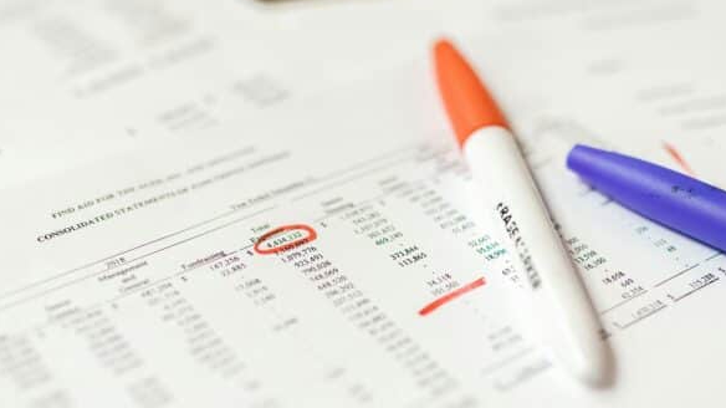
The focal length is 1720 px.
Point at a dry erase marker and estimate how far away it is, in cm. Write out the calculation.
Pixel: (522, 219)
Edge pixels: (441, 40), (597, 382)
Apparent size = sqrt((597 - 441)**2 + (382 - 40)**2) = 376 px
Actual size ~ 8.3 cm
Distance = focal length * actual size / apparent size = 1720 * 8.3 / 376 = 38.0 cm
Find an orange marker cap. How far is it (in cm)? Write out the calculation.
Pixel: (464, 93)
Edge pixels: (438, 41), (480, 127)
Apparent size = sqrt((480 - 438)**2 + (127 - 41)**2) = 96 px
Actual size ~ 2.3 cm
Distance = focal length * actual size / apparent size = 1720 * 2.3 / 96 = 41.2 cm
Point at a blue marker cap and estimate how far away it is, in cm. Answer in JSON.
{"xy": [670, 198], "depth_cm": 38.2}
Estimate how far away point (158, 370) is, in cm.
34.6
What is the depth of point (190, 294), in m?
0.36
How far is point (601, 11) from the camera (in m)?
0.46
